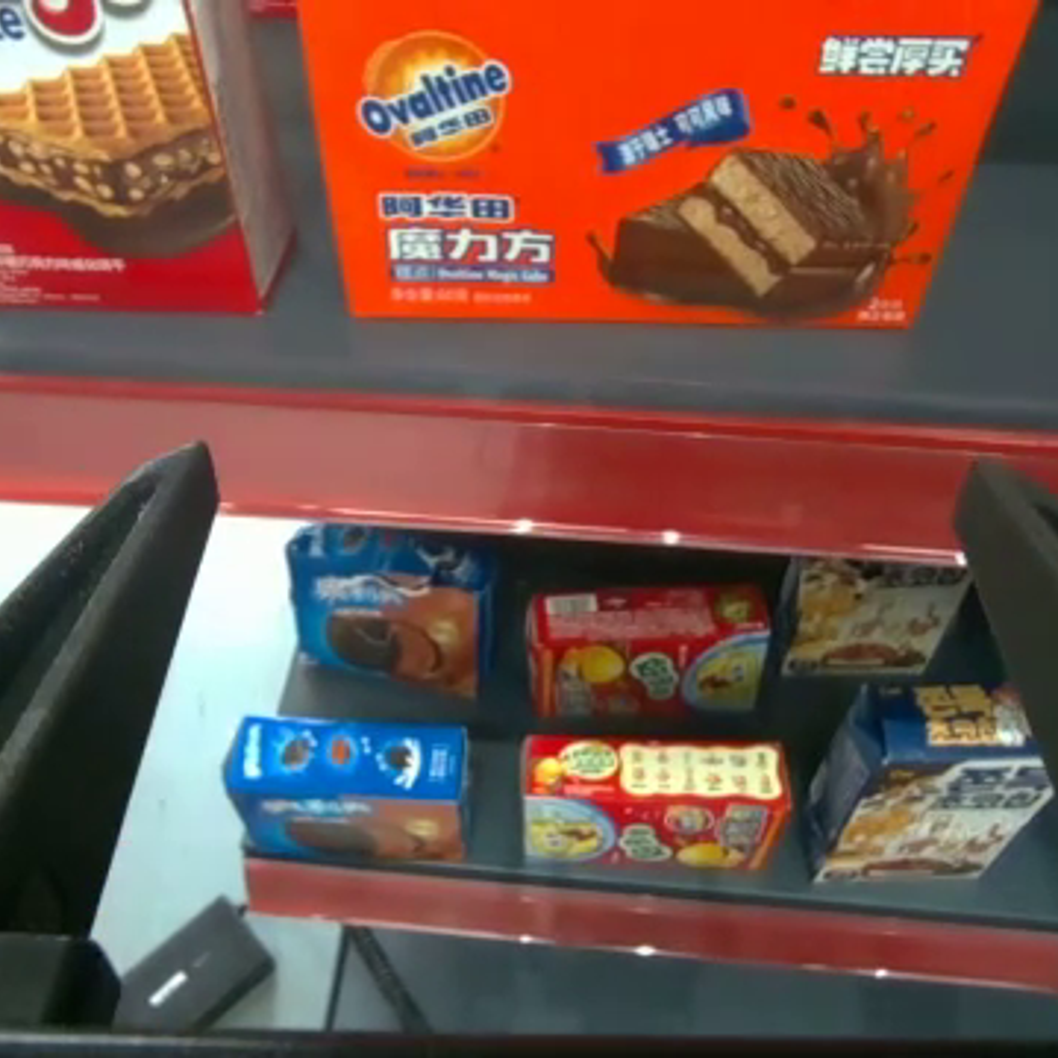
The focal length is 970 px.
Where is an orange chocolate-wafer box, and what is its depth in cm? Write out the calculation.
Position in the image: (662, 163)
Endpoints: (324, 164), (974, 164)
Size in the image = 974 − 324 = 650 px
True size ≈ 17.2 cm
Distance from the camera = focal length × true size / size in the image = 970 × 17.2 / 650 = 25.7 cm
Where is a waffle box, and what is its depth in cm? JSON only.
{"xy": [72, 133], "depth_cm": 26.1}
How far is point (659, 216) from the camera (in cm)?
26.7
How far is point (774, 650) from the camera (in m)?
0.705
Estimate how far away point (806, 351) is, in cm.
28.7
